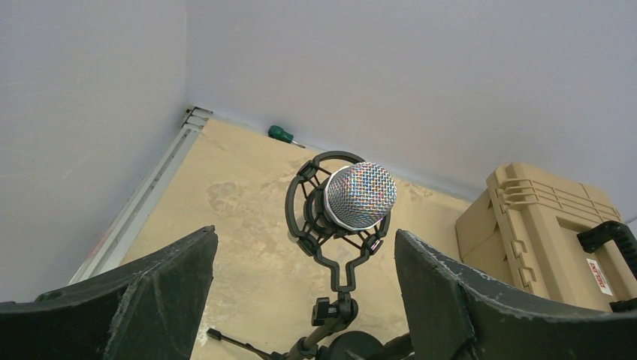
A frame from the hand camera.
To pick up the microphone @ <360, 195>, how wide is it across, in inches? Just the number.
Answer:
2.1
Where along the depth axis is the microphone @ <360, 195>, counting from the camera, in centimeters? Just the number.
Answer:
23.8
